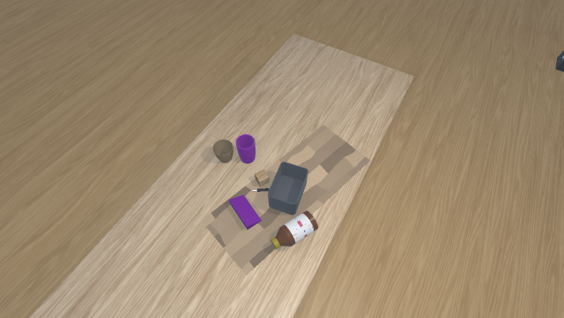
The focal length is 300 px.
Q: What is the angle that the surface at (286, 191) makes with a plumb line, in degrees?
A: Approx. 90 degrees.
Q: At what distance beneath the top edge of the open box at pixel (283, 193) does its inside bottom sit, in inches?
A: Approx. 3 in.
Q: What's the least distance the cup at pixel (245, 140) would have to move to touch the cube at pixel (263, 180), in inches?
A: Approx. 2 in.
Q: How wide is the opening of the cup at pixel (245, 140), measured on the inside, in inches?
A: Approx. 2 in.
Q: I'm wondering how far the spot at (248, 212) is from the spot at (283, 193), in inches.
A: Approx. 5 in.
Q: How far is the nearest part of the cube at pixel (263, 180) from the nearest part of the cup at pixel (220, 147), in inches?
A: Approx. 4 in.
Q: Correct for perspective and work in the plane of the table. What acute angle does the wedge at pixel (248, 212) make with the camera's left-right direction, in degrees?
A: Approx. 55 degrees.
